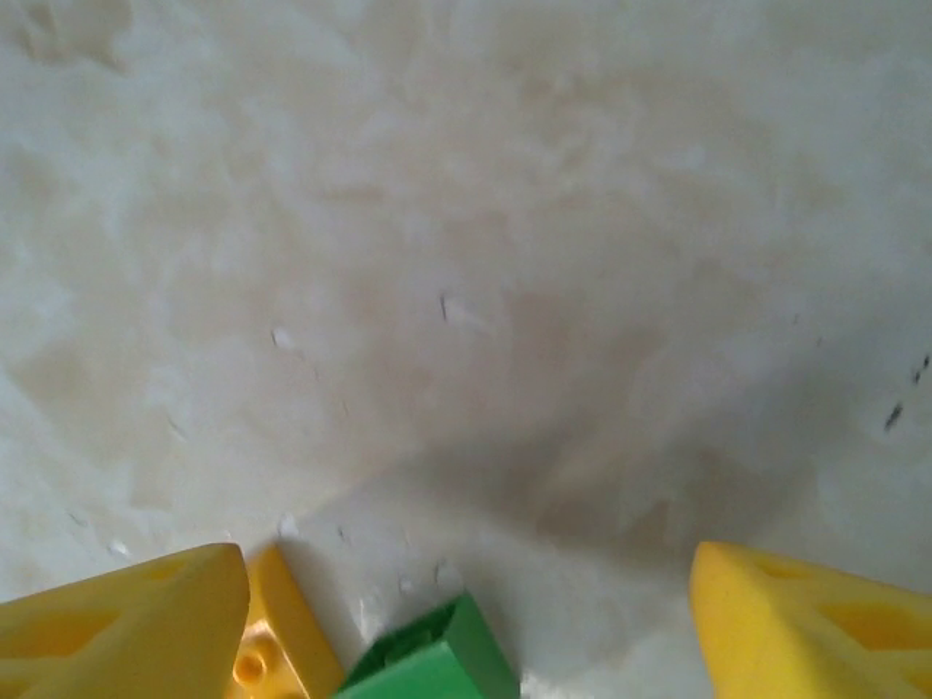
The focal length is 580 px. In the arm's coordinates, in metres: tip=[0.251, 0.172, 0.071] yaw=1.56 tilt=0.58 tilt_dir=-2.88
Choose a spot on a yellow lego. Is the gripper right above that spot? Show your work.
Yellow lego: pixel (280, 650)
Going straight down, the gripper lands at: (508, 511)
Error right in the picture ≈ -0.055 m
Error up in the picture ≈ -0.032 m
Picture right, in the arm's axes = (cos(yaw), sin(yaw)) = (cos(1.56), sin(1.56)) = (0.011, 1.000)
Picture up, in the arm's axes = (-sin(yaw), cos(yaw)) = (-1.000, 0.011)
Move = error right × picture right + error up × picture up = -0.055 × (0.011, 1.000) + (-0.032) × (-1.000, 0.011) = (0.031, -0.055) m
Goal = tip + move = (0.251, 0.172) + (0.031, -0.055) = (0.282, 0.117) m
Length of the move = √(0.031² + (-0.055)²) = 0.063 m
Lined up (within 0.02 m)? 0.063 ≥ 0.02, so no
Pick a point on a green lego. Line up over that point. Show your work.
Green lego: pixel (431, 664)
Going straight down, the gripper lands at: (508, 511)
Error right in the picture ≈ -0.014 m
Error up in the picture ≈ -0.029 m
Picture right, in the arm's axes = (cos(yaw), sin(yaw)) = (cos(1.56), sin(1.56)) = (0.011, 1.000)
Picture up, in the arm's axes = (-sin(yaw), cos(yaw)) = (-1.000, 0.011)
Move = error right × picture right + error up × picture up = -0.014 × (0.011, 1.000) + (-0.029) × (-1.000, 0.011) = (0.029, -0.014) m
Goal = tip + move = (0.251, 0.172) + (0.029, -0.014) = (0.280, 0.158) m
Length of the move = √(0.029² + (-0.014)²) = 0.032 m
Lined up already (within 0.02 m)? 0.032 ≥ 0.02, so no
